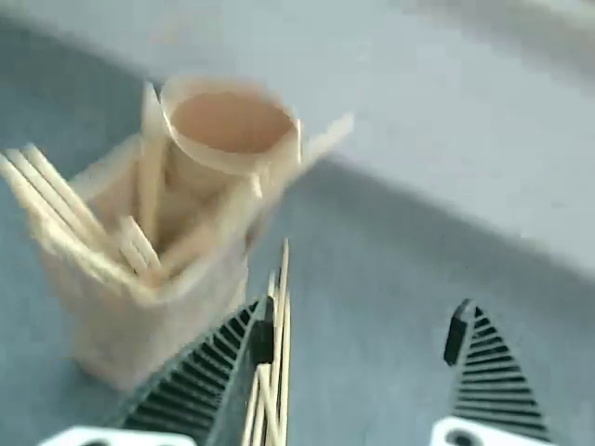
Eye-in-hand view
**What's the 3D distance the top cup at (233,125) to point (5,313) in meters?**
Around 0.209 m.

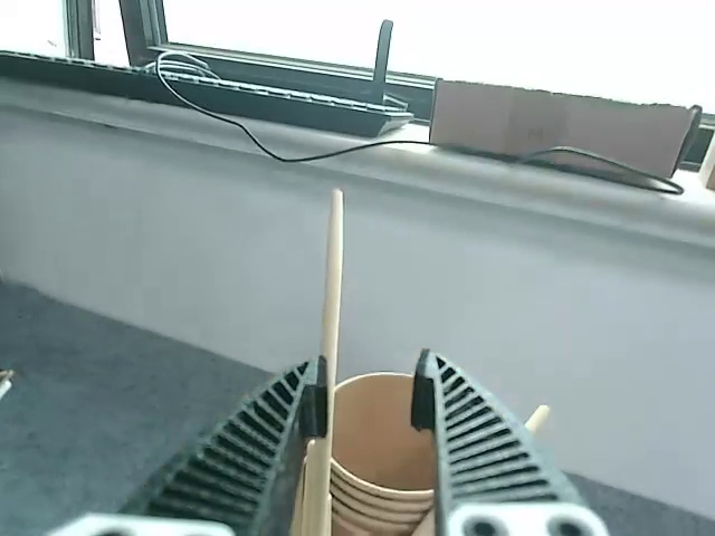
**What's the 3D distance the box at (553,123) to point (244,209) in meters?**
Around 0.320 m.

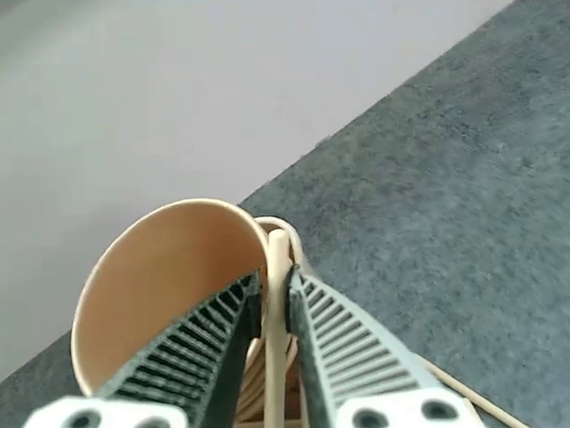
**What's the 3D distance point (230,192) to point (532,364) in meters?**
Around 0.258 m.

